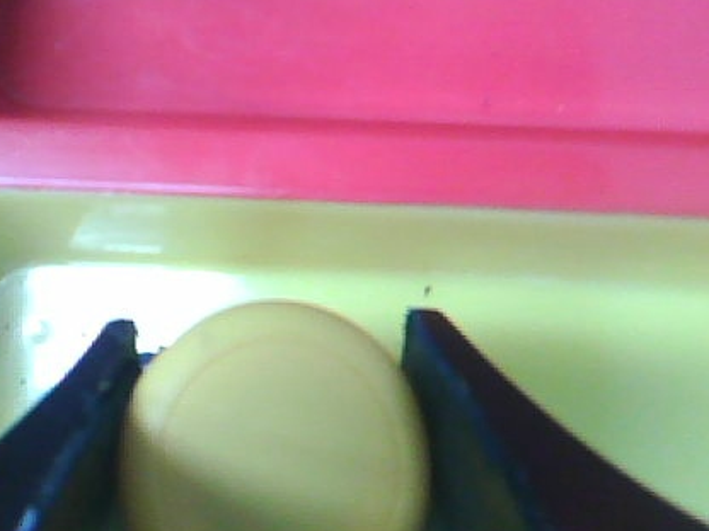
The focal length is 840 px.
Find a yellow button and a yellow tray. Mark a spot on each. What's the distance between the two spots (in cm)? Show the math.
Yellow button: pixel (275, 451), depth ≈ 9.1 cm
Yellow tray: pixel (665, 334), depth ≈ 18.3 cm
Offset in the image plane ≈ 8.6 cm
Depth offset = 18.3 - 9.1 = 9.2 cm
Straight-line distance = sqrt(offset in the image plane^2 + depth offset^2) = sqrt(8.6^2 + 9.2^2) = 12.6 cm
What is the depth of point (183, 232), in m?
0.175
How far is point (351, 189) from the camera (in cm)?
16.0
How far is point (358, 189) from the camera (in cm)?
16.0
